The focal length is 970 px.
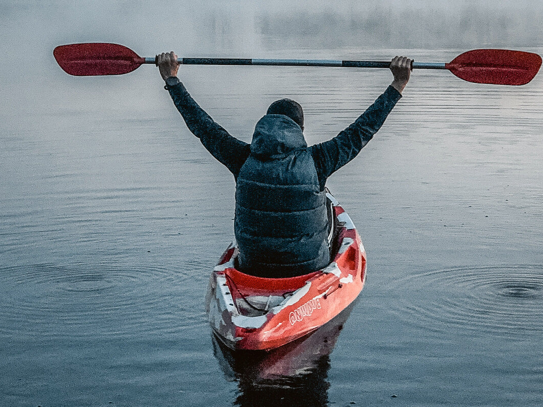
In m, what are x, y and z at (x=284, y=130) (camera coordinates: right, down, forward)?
(0.09, -0.48, 6.28)

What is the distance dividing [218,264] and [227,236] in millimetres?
2095

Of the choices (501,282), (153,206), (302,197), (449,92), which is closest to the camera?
(302,197)

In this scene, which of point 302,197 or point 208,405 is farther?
point 302,197

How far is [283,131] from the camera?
20.6 ft

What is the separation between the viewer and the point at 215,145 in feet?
22.1

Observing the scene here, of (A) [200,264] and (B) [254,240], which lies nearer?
(B) [254,240]

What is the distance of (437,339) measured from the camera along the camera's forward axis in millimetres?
6293

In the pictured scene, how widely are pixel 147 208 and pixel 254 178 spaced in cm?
396

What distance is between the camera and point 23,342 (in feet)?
20.8

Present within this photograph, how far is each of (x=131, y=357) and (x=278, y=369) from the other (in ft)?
3.09

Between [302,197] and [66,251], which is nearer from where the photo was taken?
[302,197]

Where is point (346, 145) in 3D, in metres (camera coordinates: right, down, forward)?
(0.50, -0.39, 6.51)

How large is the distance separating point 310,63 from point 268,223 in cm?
166

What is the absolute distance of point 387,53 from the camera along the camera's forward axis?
84.9 ft

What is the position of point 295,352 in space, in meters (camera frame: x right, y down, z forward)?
(0.16, 0.95, 6.18)

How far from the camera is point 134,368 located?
19.3 ft

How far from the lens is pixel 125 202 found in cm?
1033

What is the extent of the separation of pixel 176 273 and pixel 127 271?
0.40 metres

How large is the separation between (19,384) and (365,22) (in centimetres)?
4238

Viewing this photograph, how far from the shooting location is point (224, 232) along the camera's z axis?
29.8 ft

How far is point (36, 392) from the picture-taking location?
218 inches

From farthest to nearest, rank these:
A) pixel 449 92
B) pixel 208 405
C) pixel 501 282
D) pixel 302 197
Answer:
pixel 449 92 → pixel 501 282 → pixel 302 197 → pixel 208 405
